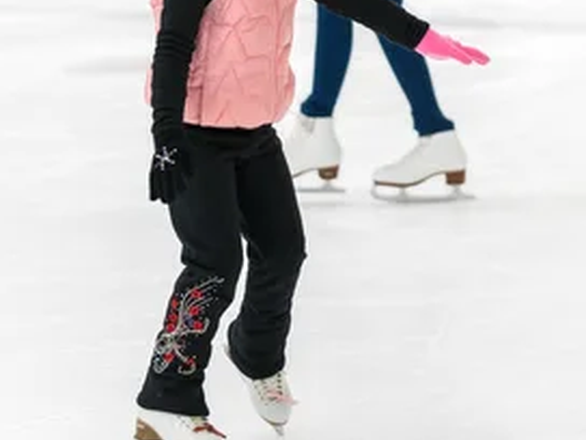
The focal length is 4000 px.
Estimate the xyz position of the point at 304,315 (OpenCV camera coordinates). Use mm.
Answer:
(19, 158, 6571)

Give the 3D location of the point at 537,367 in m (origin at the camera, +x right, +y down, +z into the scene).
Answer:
(0.37, 0.22, 6.03)

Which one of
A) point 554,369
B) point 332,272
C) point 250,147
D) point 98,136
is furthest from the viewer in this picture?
point 98,136

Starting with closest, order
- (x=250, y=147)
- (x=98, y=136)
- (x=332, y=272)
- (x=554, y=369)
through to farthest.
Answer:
(x=250, y=147) < (x=554, y=369) < (x=332, y=272) < (x=98, y=136)

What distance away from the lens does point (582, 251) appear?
739 cm

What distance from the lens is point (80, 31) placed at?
12.5 metres

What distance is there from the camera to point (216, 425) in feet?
18.2

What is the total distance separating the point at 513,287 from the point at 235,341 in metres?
1.56

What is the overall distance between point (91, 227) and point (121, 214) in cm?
21

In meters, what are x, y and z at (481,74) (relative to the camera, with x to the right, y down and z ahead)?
(0.52, -0.40, 10.92)

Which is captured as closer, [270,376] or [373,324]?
[270,376]

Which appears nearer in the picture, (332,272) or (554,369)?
(554,369)

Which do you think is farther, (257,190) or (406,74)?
(406,74)

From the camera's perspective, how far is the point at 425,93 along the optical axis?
8.16 meters

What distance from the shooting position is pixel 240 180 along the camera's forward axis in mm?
5153

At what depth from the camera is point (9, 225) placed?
7.84 metres

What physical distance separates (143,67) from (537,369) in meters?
5.36

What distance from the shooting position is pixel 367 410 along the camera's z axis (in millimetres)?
5648

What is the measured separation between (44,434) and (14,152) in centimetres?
375

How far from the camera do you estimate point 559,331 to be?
252 inches

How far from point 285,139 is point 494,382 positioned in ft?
9.22

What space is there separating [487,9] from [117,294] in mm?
6273

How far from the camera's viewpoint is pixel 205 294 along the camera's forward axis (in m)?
5.15
